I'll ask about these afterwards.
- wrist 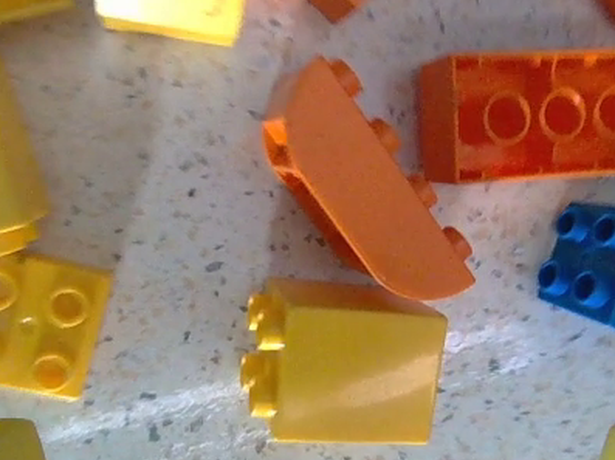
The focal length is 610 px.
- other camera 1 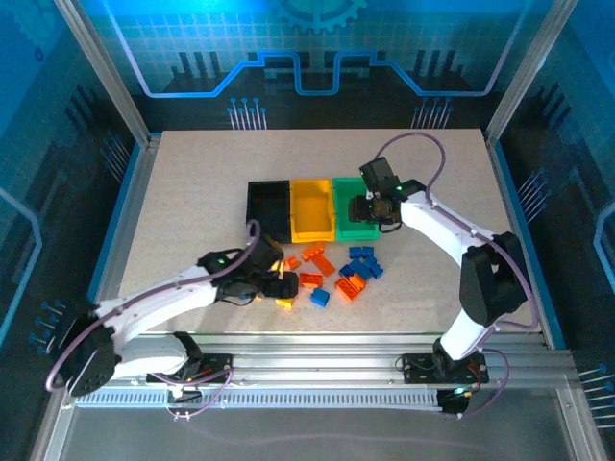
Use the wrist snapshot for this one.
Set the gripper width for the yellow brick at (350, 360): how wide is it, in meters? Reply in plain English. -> Around 0.049 m across.
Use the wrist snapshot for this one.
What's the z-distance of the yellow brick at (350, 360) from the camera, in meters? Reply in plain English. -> The camera is 0.137 m from the yellow brick at (350, 360).
